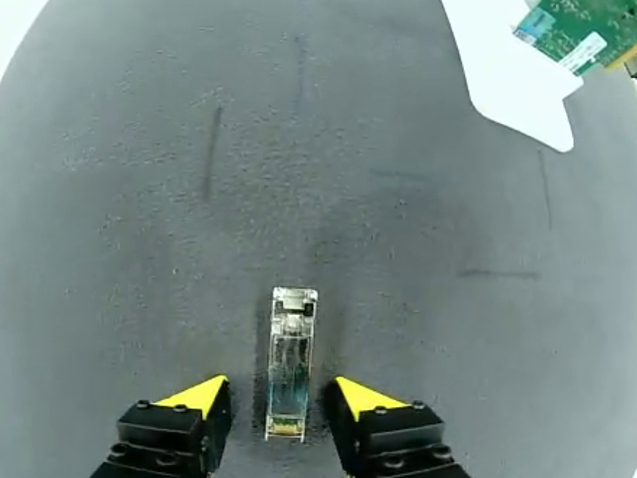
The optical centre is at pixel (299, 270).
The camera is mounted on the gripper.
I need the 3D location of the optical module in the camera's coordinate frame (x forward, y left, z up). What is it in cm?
(10.2, -0.1, -3.3)
